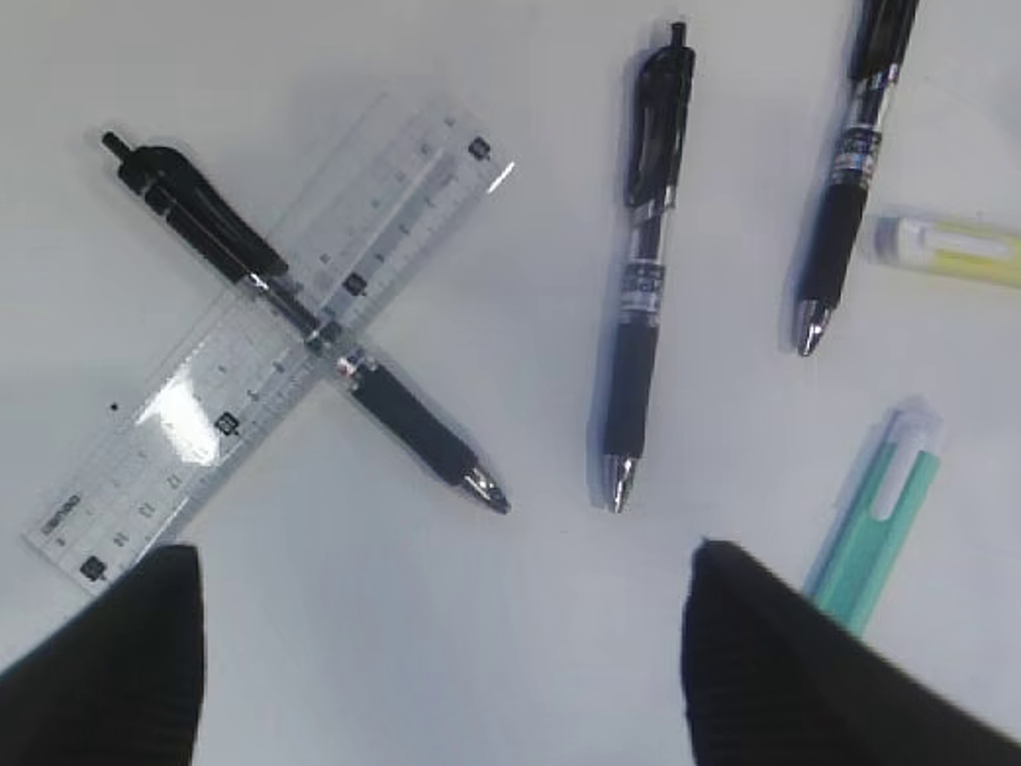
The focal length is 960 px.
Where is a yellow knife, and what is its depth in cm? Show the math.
Location: (976, 251)
Opposite edges: (960, 276), (970, 224)
Span in pixels = sqrt((970 - 960)^2 + (276 - 224)^2) = 53 px
Physical span: about 1.7 cm
Depth = focal length * physical span / span in pixels = 960 * 1.7 / 53 = 30.8 cm
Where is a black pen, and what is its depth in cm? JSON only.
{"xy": [408, 426], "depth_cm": 26.2}
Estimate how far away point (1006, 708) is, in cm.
29.7
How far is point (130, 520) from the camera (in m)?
0.252
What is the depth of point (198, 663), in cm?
11.6
